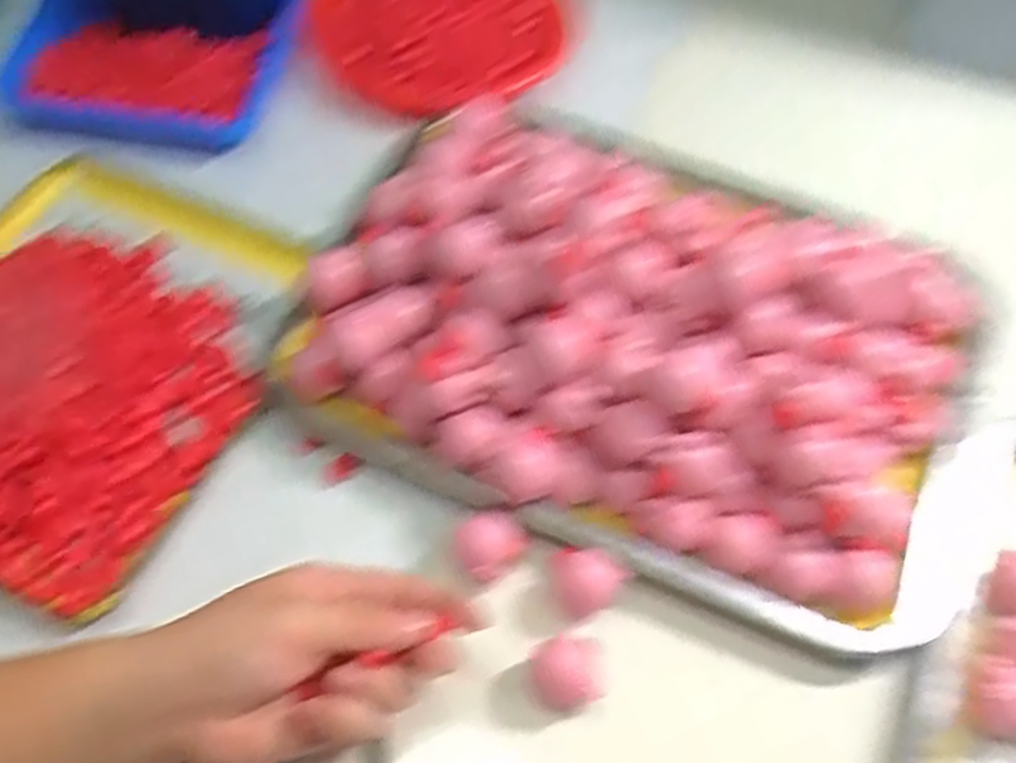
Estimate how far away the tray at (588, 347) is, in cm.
47.4
